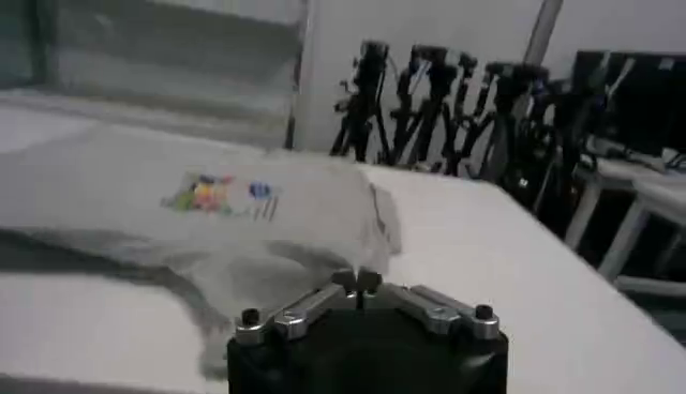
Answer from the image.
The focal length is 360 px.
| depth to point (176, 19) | 1.35 m |
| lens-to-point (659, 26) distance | 1.73 m |
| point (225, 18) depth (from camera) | 1.38 m |
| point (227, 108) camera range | 1.45 m |
